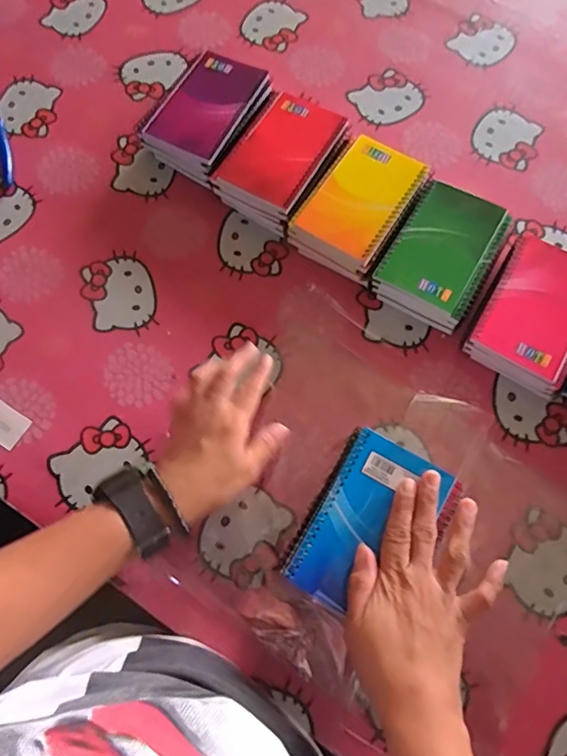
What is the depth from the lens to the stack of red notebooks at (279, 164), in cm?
54.4
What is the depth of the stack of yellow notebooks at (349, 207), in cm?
52.7
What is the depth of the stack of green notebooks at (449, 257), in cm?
51.1
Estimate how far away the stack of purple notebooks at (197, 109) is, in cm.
56.3
